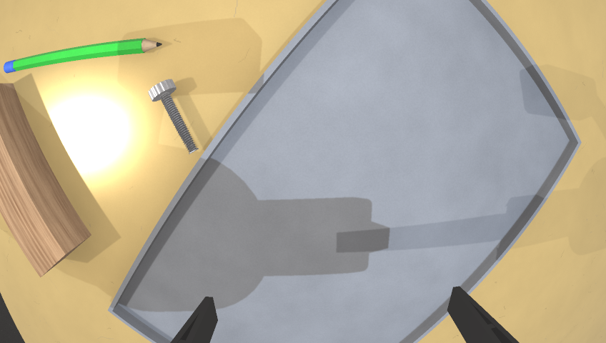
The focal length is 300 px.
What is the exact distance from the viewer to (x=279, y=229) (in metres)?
0.159

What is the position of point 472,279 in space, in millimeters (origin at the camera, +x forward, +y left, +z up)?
(168, -113, -72)

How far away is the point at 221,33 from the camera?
138mm

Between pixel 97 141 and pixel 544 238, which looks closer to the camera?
pixel 97 141

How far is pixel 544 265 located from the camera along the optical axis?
17.7 centimetres

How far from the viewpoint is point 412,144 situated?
150 mm

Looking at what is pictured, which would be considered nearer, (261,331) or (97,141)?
(97,141)

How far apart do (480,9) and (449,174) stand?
99 mm

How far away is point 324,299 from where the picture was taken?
17.0 cm

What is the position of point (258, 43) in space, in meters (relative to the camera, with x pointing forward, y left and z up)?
(0.139, 0.023, 0.065)

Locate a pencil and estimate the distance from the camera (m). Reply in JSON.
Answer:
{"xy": [82, 53], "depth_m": 0.128}

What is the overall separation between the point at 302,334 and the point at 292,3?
0.198 metres

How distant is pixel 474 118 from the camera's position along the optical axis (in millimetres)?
147

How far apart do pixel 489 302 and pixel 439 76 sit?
171 millimetres

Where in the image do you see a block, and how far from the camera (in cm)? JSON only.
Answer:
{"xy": [33, 192], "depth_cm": 12.8}

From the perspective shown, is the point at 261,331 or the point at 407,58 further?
the point at 261,331

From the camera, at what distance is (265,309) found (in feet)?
0.562

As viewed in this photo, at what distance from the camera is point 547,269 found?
0.587 ft

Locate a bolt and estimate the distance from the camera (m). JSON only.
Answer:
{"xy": [164, 94], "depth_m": 0.135}

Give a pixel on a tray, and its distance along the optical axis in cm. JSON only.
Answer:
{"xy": [358, 181], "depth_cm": 15.4}

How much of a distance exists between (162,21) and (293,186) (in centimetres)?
11.6
